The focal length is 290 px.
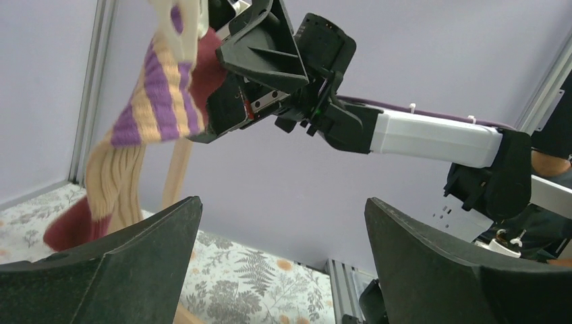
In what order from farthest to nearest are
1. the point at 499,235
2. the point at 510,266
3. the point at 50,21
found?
the point at 499,235, the point at 50,21, the point at 510,266

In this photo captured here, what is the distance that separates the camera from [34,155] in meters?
0.63

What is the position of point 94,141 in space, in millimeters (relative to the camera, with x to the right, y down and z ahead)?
(-517, -63, 768)

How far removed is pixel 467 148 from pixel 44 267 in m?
0.44

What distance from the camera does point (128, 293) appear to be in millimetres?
81

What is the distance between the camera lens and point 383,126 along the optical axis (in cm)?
36.4

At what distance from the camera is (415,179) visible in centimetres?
76.8

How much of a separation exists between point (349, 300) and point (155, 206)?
1.858ft

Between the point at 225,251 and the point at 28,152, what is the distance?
47.5 centimetres

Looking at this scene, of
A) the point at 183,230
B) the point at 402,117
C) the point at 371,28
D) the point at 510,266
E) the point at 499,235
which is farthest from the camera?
the point at 499,235

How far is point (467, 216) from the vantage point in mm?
415

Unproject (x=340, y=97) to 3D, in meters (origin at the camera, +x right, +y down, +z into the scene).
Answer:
(0.069, -0.088, 0.378)

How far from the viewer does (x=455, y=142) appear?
0.38 meters

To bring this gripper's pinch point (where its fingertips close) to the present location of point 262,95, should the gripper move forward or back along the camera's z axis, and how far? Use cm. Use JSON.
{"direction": "forward", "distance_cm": 12.6}

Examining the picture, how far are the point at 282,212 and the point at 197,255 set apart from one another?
25.1 centimetres

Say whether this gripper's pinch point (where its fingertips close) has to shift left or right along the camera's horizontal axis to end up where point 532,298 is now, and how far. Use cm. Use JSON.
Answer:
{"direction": "right", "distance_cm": 4.5}

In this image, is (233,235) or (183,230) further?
(233,235)

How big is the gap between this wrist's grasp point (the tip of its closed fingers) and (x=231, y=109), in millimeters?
155

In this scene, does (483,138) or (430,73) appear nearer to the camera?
(483,138)

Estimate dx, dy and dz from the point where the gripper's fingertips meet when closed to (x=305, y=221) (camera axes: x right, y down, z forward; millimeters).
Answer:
(51, 135, 649)

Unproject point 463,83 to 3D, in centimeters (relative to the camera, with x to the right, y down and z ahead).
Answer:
(43.8, -20.4, 71.7)

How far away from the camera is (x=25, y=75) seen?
553mm

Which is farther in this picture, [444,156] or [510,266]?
[444,156]

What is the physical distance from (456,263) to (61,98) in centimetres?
82.7

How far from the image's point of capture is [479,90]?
72.1 cm

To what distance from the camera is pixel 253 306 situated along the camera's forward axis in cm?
56.0

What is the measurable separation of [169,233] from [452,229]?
440 millimetres
